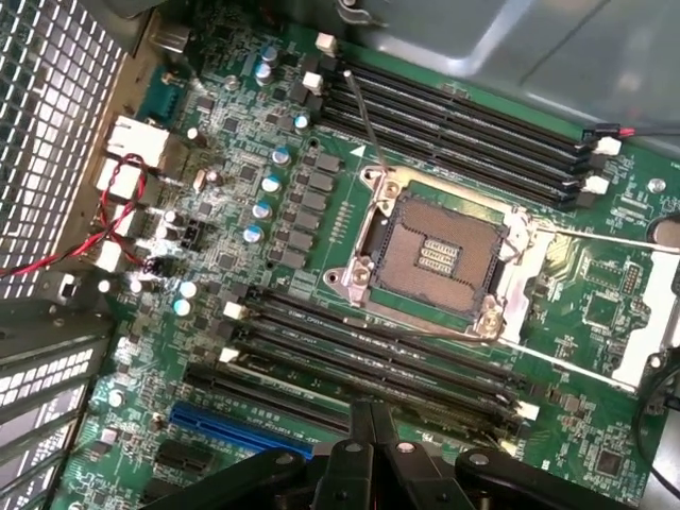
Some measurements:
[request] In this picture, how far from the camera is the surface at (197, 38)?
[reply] 203 millimetres
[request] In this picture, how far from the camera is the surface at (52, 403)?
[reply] 181 millimetres
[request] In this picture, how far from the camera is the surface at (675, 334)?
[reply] 164 millimetres
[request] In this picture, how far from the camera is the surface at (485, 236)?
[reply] 217 millimetres
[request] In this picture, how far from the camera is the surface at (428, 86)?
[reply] 215 millimetres
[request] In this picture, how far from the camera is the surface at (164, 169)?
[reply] 195 millimetres
